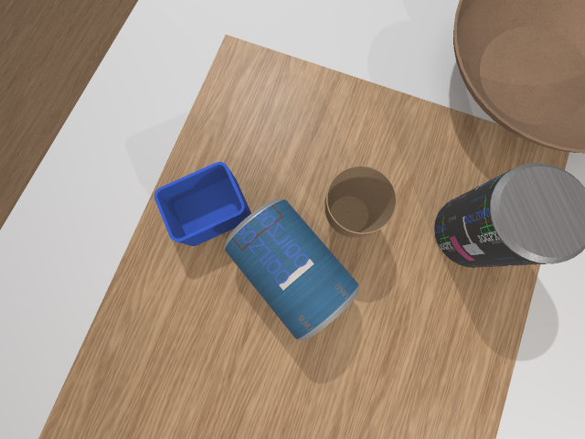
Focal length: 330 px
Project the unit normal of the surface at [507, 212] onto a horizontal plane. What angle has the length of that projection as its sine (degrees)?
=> 0
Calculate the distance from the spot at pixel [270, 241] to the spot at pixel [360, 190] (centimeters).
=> 12
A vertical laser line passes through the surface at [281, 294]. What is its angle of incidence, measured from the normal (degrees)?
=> 34
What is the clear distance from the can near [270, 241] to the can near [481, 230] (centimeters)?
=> 10
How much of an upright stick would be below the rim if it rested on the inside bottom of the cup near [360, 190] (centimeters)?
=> 7
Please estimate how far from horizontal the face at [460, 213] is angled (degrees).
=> 90
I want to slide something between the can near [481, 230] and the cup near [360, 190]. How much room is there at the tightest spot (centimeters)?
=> 6
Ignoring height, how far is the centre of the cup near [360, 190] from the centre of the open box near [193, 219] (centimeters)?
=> 15
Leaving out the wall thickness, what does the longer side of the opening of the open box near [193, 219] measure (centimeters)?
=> 7
